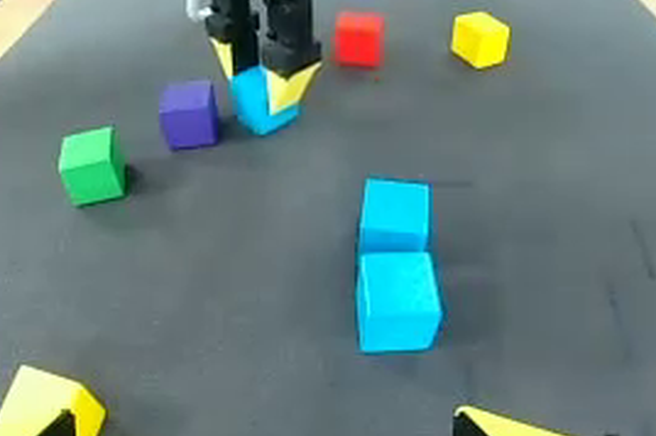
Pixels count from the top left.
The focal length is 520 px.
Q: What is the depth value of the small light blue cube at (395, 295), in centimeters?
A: 19.6 centimeters
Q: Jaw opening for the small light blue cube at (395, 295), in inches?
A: 1.2 inches
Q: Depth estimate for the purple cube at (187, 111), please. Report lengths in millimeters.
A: 289 millimeters
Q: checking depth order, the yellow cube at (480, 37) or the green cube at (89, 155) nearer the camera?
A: the green cube
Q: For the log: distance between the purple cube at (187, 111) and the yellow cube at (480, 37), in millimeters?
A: 215 millimeters
